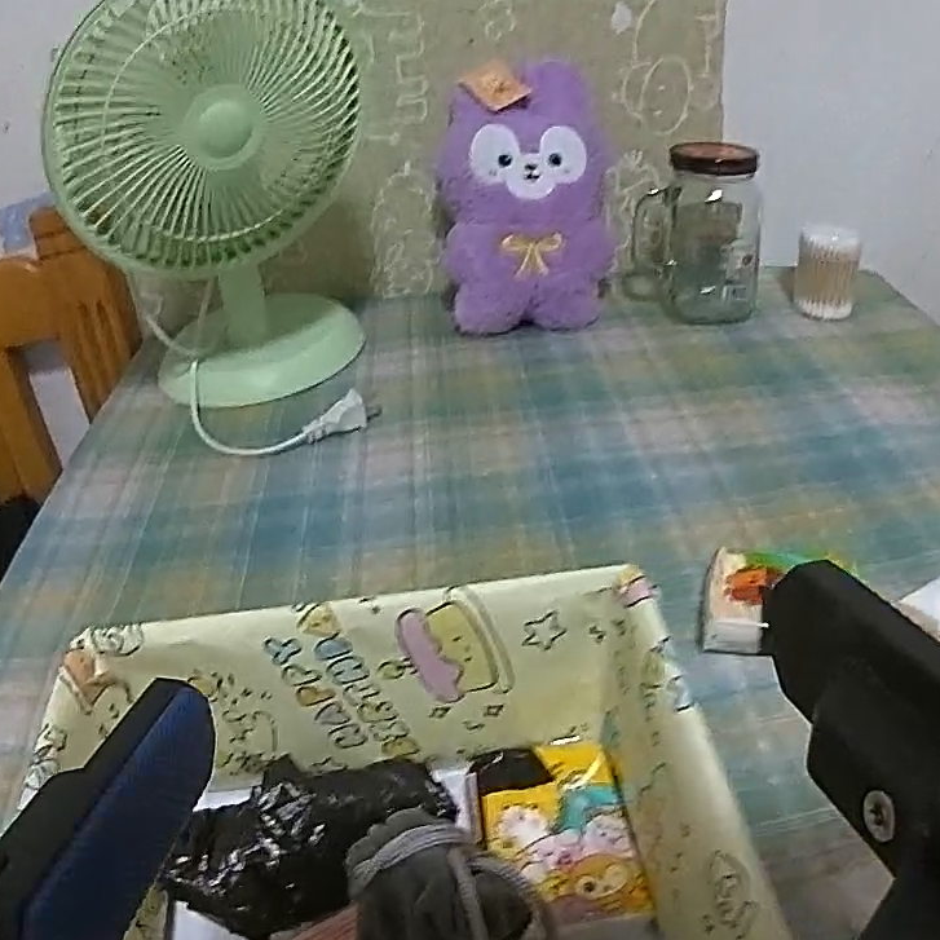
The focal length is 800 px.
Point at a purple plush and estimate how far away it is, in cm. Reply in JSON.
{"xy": [523, 203], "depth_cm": 58.9}
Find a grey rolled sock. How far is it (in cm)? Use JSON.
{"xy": [445, 914], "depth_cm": 19.6}
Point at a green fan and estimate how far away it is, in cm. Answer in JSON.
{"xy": [206, 138], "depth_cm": 41.3}
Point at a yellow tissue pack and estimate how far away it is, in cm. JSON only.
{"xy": [561, 830], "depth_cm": 24.4}
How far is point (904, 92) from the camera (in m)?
0.66
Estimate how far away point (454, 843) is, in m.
0.22
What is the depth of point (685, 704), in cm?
21.0
